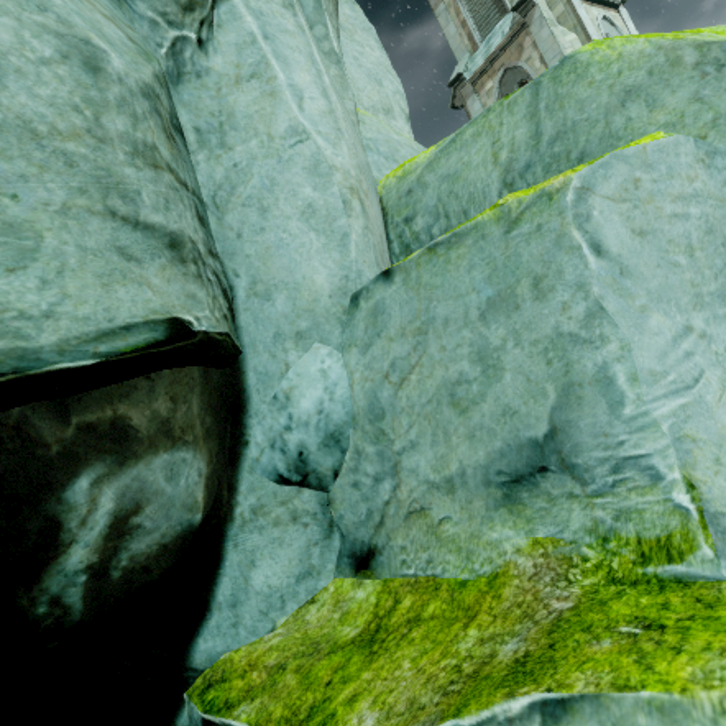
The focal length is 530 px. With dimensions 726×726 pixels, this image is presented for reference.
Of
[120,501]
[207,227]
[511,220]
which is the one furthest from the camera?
[207,227]

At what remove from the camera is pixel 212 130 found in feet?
6.37

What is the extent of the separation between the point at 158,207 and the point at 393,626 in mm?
1356

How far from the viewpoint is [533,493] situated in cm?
148

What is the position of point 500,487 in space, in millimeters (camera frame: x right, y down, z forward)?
(394, 363, 1532)

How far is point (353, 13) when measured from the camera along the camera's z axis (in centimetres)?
532

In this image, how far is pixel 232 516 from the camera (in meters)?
1.97

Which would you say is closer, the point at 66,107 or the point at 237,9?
the point at 66,107

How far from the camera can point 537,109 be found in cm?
253

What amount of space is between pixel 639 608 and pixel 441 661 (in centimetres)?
44

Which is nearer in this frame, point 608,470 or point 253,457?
point 608,470

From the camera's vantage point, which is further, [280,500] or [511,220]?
[280,500]

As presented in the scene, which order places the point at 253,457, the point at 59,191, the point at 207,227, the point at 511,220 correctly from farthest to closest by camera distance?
1. the point at 253,457
2. the point at 207,227
3. the point at 511,220
4. the point at 59,191

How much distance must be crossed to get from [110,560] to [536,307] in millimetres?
1443

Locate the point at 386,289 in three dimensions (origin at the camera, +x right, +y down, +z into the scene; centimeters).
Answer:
(8, -25, 186)

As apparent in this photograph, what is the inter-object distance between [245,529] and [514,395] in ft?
3.71

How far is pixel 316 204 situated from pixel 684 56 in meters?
1.55

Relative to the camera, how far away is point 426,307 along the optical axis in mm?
1751

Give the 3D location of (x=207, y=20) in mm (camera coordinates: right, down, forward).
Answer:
(-577, -1257, 1961)

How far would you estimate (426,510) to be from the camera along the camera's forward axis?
1.68m

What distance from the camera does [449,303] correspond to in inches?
66.9

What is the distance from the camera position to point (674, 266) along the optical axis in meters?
1.49

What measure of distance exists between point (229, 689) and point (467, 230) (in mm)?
1631
